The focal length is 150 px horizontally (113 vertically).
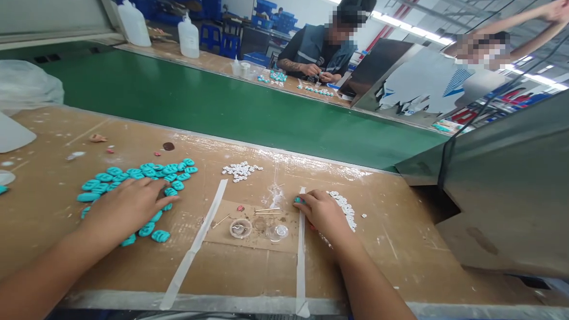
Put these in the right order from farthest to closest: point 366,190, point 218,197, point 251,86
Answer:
point 251,86
point 366,190
point 218,197

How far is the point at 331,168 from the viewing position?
50.1 centimetres

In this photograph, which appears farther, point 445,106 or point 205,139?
point 445,106

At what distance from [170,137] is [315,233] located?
44.9 centimetres

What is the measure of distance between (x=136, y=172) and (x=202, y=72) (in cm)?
86.0

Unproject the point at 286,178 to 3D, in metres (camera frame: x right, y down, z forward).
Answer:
(0.002, 0.065, 0.408)

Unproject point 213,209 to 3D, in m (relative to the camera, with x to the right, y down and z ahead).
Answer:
(-0.141, 0.130, 0.289)

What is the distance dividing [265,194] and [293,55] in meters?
1.202

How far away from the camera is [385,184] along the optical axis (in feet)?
1.785

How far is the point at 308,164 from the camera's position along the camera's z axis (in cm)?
47.5

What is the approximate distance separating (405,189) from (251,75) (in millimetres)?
937

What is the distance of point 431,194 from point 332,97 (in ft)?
2.751

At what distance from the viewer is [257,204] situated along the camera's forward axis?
331 mm

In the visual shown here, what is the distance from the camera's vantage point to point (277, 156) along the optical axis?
45.5cm

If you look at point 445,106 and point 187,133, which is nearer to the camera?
point 187,133

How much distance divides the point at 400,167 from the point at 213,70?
1004 millimetres

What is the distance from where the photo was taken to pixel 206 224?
0.267m

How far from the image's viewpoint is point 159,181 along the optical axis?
9.68 inches

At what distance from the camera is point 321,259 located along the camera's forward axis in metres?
0.306

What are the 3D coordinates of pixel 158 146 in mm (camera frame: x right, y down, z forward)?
(-301, -42, 330)

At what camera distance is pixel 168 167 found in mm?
290

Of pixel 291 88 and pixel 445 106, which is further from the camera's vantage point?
pixel 445 106

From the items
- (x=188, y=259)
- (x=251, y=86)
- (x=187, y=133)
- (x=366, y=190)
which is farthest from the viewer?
(x=251, y=86)
